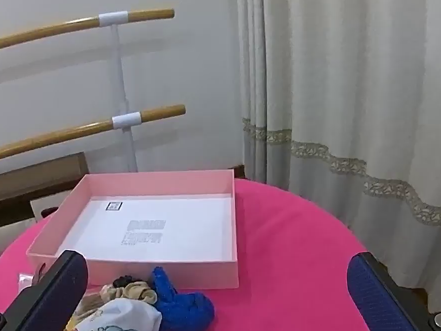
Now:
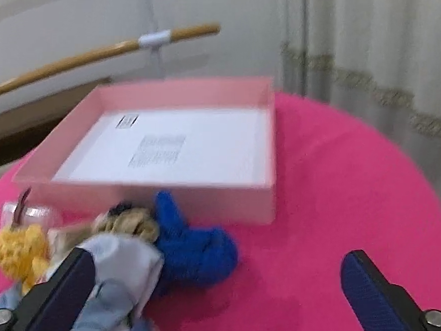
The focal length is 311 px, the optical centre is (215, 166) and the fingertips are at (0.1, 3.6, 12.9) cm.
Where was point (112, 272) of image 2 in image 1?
[131, 324]
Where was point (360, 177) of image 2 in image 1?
[308, 248]
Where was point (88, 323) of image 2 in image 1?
out of view
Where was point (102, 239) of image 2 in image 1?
[118, 302]
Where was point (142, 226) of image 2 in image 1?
[144, 293]
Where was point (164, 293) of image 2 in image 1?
out of view
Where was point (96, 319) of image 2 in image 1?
out of view
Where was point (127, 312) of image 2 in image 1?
out of view
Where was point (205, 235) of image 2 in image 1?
[190, 298]
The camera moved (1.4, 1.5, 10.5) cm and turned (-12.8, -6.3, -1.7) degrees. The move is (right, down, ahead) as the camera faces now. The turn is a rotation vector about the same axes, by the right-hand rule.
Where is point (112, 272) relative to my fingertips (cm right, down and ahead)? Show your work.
Same point in image 1: (131, 324)
Lens distortion: too large to triangulate
Depth ~ 18.4 cm
Right of the camera ~ -6.7 cm
Down from the camera ~ 6.9 cm
Offset = (right, down, depth) - fingertips = (-6.7, 6.9, 18.4) - (0.1, 3.6, 12.9) = (-6.8, 3.3, 5.5) cm
Between the fingers? no
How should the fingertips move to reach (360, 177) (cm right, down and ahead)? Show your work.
Same point in image 1: (308, 248)
Lens distortion: too large to triangulate
Depth ~ 33.4 cm
Right of the camera ~ 16.8 cm
Down from the camera ~ 1.3 cm
Offset = (right, down, depth) - fingertips = (16.8, 1.3, 33.4) - (0.1, 3.6, 12.9) = (16.7, -2.3, 20.5) cm
Between the fingers? no
